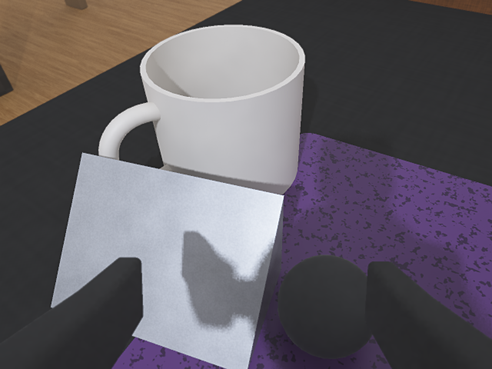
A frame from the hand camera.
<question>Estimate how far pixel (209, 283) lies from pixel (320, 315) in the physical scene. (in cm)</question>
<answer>5.3</answer>
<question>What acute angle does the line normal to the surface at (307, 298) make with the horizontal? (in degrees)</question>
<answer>54</answer>
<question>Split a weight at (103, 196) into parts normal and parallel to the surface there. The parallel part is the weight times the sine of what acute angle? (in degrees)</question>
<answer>44</answer>
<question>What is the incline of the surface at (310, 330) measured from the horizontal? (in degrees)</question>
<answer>63</answer>
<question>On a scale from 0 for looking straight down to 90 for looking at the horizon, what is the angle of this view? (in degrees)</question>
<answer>46</answer>
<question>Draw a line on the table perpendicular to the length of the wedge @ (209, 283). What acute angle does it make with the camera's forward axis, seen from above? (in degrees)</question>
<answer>19</answer>
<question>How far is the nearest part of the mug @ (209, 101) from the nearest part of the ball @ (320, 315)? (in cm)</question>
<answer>6.2</answer>
